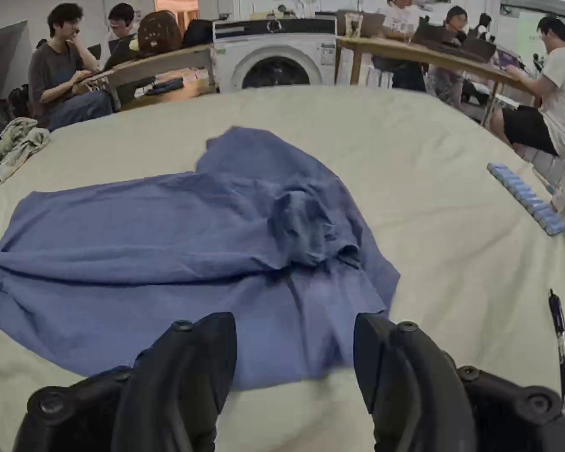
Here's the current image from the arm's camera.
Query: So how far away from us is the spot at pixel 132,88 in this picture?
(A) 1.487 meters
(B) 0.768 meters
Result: (A) 1.487 meters
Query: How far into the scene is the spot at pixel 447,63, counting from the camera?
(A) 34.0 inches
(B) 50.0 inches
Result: (A) 34.0 inches
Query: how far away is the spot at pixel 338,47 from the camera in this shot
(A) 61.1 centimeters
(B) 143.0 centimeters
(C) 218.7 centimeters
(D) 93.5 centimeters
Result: (D) 93.5 centimeters
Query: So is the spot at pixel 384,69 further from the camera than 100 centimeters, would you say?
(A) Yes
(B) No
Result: (A) Yes
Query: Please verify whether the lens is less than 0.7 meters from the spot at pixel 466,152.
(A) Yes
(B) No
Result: (A) Yes
